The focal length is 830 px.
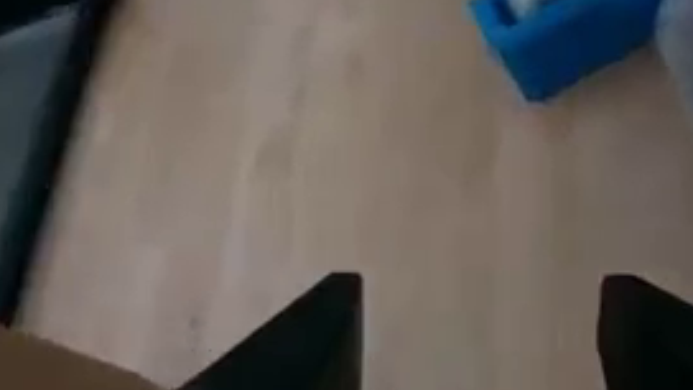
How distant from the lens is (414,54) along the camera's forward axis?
1.607 feet

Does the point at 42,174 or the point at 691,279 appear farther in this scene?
the point at 42,174

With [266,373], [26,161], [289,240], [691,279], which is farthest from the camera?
[26,161]

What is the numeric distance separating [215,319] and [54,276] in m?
0.148

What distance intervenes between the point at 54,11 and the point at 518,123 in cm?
183.0

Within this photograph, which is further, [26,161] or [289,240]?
[26,161]

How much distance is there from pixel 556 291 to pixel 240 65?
285 mm

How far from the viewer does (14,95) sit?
2.027m

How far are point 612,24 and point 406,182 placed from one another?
136 millimetres

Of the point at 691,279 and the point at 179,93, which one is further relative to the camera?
the point at 179,93

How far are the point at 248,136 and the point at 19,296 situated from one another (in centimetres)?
19.3

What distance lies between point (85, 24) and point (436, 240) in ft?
1.265

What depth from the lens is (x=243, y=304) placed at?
47.0cm

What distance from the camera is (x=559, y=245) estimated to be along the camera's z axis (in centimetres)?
38.7

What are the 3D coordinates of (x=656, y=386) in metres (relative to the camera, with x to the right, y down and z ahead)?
(0.033, 0.020, 0.085)

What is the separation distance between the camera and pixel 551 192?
402mm

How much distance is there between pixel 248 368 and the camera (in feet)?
0.255

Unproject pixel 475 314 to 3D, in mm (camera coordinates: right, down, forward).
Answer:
(62, 57, 394)

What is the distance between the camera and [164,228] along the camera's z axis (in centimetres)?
53.2

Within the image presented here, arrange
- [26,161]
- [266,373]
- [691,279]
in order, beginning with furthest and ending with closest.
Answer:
[26,161] → [691,279] → [266,373]

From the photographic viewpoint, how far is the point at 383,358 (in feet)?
1.342

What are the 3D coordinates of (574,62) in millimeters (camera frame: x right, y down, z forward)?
(116, -67, 410)

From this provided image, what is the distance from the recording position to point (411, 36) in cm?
49.8
